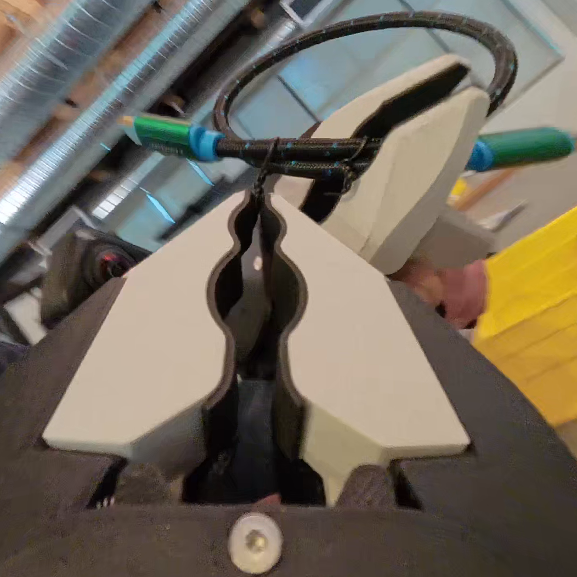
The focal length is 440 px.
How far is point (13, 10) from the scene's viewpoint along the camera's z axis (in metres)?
2.395

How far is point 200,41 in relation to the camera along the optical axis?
323.4 cm

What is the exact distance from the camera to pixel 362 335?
0.278 ft

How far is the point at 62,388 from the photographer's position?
7.1 centimetres

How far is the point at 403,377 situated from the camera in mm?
78

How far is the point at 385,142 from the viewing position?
0.400ft

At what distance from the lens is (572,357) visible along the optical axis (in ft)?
1.270

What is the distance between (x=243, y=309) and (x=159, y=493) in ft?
0.447

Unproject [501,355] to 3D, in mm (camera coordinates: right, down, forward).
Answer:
(178, 53, 402)

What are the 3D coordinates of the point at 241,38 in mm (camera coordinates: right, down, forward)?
(-534, -2760, 4511)

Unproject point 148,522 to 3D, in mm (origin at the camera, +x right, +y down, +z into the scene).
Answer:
(-17, 27, 53)

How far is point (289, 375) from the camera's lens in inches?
3.00

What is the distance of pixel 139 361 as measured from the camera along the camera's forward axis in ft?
0.249
